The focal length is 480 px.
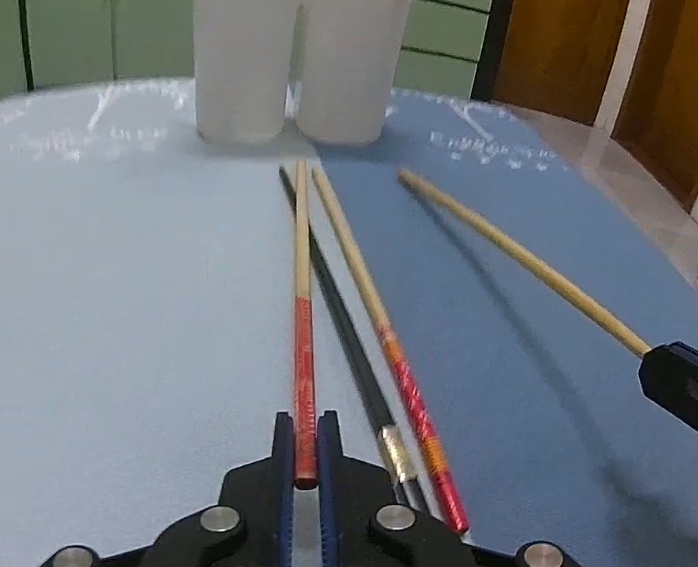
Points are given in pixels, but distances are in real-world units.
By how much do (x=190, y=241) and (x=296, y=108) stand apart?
16.6 centimetres

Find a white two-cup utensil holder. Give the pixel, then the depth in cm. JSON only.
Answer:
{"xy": [301, 64], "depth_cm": 31.6}

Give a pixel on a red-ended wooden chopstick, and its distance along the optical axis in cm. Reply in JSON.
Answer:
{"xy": [304, 311], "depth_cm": 19.0}

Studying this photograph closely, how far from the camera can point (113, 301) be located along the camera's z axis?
0.19m

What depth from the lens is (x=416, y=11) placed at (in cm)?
171.4

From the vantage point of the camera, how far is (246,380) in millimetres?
171

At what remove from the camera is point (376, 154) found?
1.131 feet

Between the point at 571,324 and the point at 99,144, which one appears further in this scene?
the point at 99,144

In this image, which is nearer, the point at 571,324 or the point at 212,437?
the point at 212,437

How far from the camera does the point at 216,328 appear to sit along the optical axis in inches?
7.41

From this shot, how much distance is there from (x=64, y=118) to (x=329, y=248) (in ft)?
0.92

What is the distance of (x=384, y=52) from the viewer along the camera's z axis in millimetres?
311

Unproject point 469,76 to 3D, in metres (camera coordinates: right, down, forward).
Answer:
(0.537, -0.901, 1.900)

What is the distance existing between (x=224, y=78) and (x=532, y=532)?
1.029 ft

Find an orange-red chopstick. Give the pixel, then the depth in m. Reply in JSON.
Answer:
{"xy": [382, 341], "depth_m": 0.194}

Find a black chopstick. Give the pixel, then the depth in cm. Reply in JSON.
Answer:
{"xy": [343, 318], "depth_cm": 19.9}

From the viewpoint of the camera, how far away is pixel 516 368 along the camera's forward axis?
0.20m

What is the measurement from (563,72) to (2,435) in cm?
294.6

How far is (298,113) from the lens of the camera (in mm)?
345

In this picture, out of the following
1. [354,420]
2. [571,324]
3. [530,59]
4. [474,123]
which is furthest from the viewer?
[530,59]

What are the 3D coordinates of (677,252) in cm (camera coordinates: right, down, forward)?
(125.3, -12.8, 149.5)
